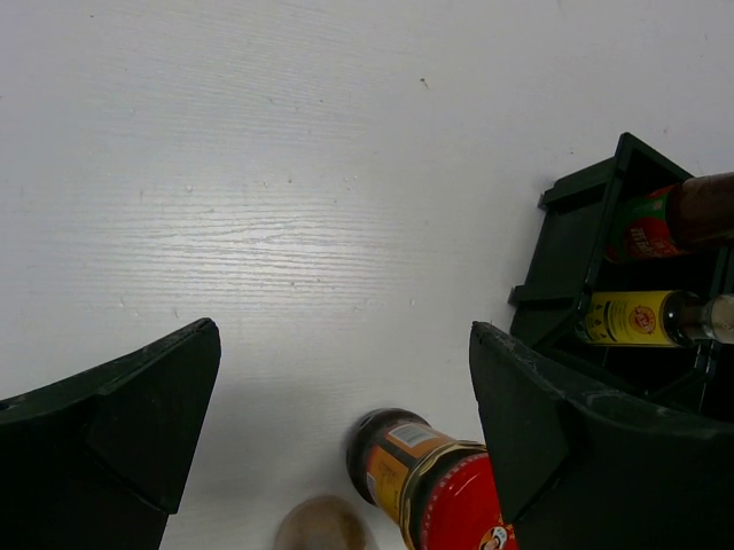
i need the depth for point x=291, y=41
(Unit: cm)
33.0 centimeters

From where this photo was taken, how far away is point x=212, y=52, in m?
0.312 meters

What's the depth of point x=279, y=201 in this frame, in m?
0.317 meters

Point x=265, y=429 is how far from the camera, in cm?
30.0 centimeters

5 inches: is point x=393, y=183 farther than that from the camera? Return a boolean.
true

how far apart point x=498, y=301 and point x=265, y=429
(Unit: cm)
20.4 centimeters

